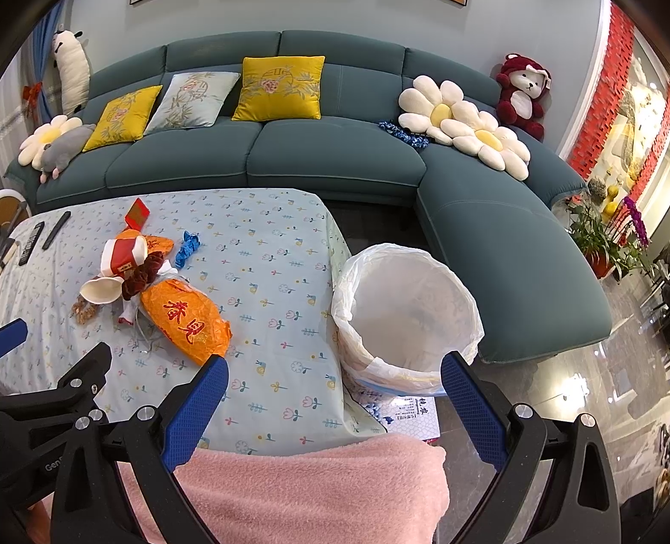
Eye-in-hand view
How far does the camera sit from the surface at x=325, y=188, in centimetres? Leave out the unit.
100.2
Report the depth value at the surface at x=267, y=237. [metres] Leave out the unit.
0.504
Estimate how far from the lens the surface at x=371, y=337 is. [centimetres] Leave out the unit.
58.9
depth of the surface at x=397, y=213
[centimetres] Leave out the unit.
135.7
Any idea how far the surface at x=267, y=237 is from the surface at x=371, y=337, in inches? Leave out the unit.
12.4
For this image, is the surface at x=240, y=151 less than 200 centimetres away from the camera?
Yes
